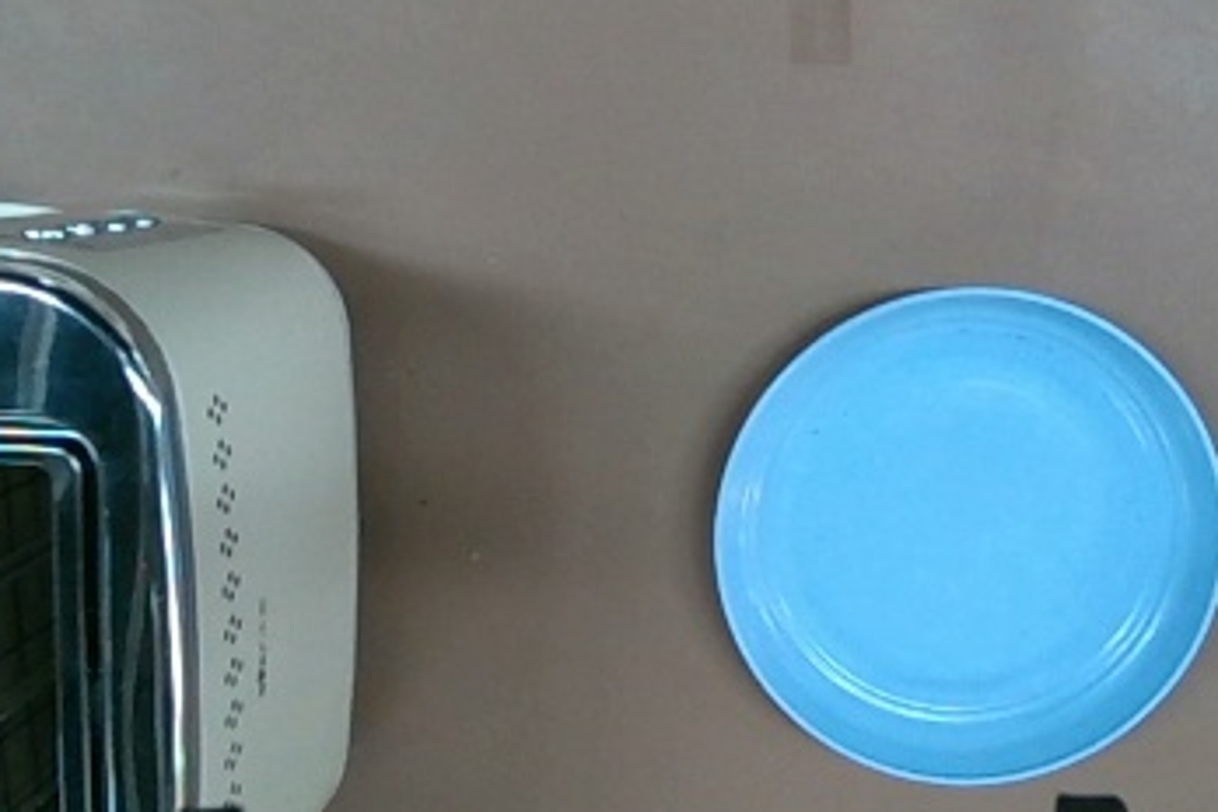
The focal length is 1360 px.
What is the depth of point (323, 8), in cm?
51.9
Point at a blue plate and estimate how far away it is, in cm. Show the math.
Location: (971, 540)
Endpoints: (971, 288), (971, 782)
Apparent size = 782 − 288 = 494 px
Physical size ≈ 19.8 cm
Depth = focal length × physical size ÷ apparent size = 1360 × 19.8 ÷ 494 = 54.5 cm
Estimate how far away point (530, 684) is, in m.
0.555
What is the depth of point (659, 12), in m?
0.520
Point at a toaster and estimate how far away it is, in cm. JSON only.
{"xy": [78, 425], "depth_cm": 35.4}
